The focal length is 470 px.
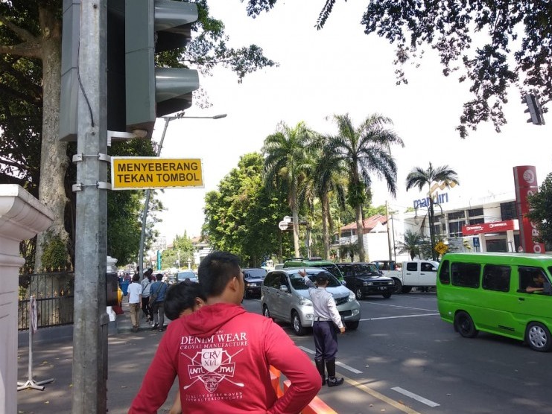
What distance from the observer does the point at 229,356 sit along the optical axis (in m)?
2.01

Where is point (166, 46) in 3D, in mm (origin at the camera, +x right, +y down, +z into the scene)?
(-826, -1212, 3580)

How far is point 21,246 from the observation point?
1742cm

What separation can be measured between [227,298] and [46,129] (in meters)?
14.2

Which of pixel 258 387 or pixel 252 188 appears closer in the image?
pixel 258 387

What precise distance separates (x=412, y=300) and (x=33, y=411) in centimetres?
1683

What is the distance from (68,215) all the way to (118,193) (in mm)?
3708

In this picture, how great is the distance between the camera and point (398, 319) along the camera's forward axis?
46.3 feet

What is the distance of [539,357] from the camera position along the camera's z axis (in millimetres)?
8476

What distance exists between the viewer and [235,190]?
153 feet

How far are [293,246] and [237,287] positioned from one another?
150 ft

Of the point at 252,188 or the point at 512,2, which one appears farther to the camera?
the point at 252,188

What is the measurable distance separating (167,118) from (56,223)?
7.40 metres

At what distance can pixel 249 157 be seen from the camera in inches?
1855

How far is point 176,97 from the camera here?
3.26 m

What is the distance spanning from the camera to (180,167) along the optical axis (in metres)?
3.29

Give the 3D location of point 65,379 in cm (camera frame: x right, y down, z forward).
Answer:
(-373, 306, 846)

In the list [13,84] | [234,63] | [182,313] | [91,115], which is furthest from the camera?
[13,84]

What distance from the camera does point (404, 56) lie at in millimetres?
10100

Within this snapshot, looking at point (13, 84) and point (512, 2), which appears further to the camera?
point (13, 84)

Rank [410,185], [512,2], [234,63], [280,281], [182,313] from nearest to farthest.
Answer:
[182,313] < [512,2] < [280,281] < [234,63] < [410,185]

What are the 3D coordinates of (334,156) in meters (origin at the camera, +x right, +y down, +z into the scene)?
(3.77, -3.22, 30.17)

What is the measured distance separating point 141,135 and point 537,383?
6.65 m
